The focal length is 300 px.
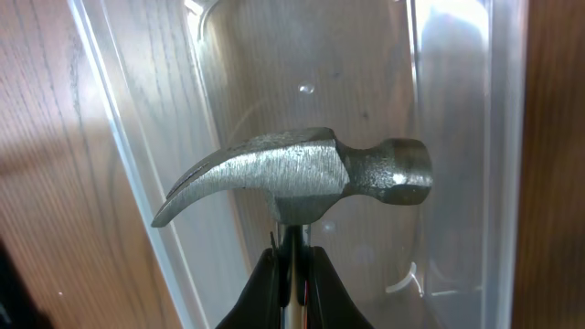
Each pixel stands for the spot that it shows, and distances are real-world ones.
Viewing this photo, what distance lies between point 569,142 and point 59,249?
461mm

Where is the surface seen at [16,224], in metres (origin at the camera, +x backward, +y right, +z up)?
(-0.286, -0.266, -0.060)

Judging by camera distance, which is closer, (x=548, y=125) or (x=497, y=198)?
(x=548, y=125)

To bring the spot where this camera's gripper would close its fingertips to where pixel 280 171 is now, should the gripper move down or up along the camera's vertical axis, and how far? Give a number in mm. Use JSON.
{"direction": "up", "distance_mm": 33}

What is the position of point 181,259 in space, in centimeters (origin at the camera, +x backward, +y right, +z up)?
(-28.5, -10.4, -9.2)

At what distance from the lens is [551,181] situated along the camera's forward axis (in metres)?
0.237

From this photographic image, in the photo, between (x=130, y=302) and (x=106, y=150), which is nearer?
(x=106, y=150)

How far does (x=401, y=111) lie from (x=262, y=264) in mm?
187

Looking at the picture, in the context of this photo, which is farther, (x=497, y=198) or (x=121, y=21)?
(x=497, y=198)

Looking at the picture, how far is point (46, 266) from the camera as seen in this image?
0.985 ft

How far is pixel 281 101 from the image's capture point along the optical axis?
232 mm

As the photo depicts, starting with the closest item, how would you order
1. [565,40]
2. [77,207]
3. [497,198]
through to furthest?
[565,40]
[497,198]
[77,207]

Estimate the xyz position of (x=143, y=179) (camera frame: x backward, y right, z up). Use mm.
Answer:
(-262, -129, -14)

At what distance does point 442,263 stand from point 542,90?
161mm

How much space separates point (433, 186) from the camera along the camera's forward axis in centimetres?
24.5

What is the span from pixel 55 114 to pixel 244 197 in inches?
6.87

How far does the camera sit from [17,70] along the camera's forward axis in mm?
239

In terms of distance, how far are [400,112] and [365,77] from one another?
0.129ft

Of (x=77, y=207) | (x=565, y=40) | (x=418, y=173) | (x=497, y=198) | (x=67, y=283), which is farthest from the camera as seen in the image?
(x=67, y=283)

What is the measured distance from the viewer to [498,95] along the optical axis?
220mm

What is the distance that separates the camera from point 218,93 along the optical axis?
23.4 centimetres

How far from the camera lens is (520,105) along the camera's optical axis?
221 millimetres

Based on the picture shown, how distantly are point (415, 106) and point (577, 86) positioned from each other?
0.114 metres

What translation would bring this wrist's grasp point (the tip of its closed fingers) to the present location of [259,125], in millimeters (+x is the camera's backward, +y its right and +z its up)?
(-145, -24, 65)

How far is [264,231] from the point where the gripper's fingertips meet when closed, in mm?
178

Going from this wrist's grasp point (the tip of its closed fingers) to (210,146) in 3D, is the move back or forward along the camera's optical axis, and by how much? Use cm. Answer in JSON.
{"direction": "forward", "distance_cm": 15.3}

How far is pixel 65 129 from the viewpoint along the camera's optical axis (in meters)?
0.252
